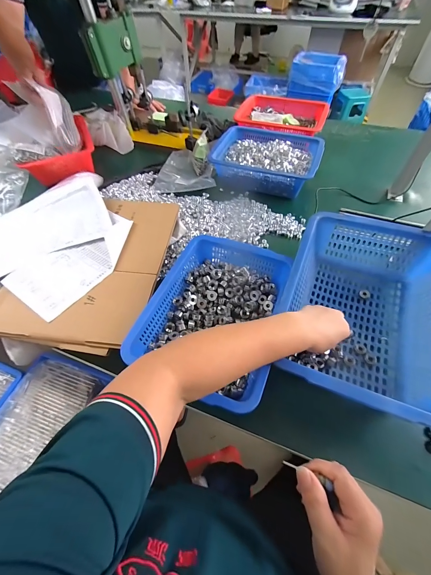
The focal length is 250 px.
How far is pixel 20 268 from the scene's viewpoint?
1.828 ft

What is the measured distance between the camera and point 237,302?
1.659 ft

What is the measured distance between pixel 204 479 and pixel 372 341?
1.643 feet

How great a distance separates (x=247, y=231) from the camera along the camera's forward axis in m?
0.670

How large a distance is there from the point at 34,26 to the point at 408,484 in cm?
192.7

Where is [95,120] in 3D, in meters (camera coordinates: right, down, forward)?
(-0.468, -0.648, 0.972)

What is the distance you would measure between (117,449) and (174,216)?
0.567 m

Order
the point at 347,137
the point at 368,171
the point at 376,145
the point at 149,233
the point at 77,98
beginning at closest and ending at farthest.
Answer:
the point at 149,233 < the point at 368,171 < the point at 376,145 < the point at 347,137 < the point at 77,98

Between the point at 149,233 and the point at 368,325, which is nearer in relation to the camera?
the point at 368,325

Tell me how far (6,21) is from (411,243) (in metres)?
1.273

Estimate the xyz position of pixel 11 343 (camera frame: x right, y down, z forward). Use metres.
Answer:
(-0.386, 0.105, 0.472)

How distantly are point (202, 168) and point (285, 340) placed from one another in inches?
28.22

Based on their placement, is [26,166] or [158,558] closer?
[158,558]

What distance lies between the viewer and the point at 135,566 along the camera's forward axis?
18.2 centimetres

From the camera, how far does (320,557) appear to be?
0.242 meters

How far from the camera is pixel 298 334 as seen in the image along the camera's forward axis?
334mm

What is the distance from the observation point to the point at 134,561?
0.606ft

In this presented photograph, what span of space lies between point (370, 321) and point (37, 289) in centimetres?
68.7

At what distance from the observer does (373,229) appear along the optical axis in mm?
510

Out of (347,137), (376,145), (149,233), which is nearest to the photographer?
(149,233)

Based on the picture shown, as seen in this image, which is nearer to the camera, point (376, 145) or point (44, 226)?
point (44, 226)

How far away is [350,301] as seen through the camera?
21.38 inches

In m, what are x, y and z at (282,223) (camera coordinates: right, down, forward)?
(0.185, -0.177, 0.689)
